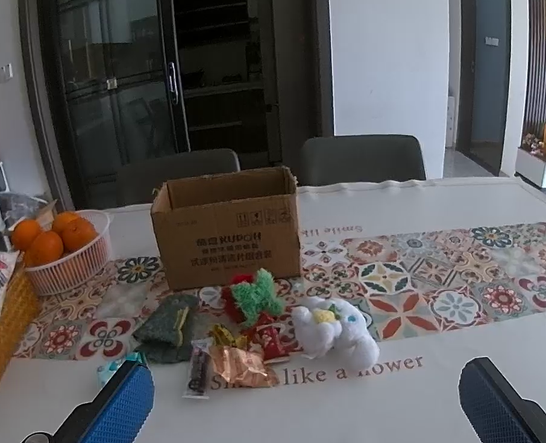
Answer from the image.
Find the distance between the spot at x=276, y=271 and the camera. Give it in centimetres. About 61.5 centimetres from the camera.
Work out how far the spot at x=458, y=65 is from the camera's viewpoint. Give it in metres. The depth is 3.328 metres.
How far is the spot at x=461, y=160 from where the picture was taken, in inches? The camera is 135.5 inches from the spot at x=461, y=160.
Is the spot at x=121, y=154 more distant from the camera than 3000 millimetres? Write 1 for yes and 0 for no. 0
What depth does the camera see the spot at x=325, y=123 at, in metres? I'd estimate 1.729 metres.
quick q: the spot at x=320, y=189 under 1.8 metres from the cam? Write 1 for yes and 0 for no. 1
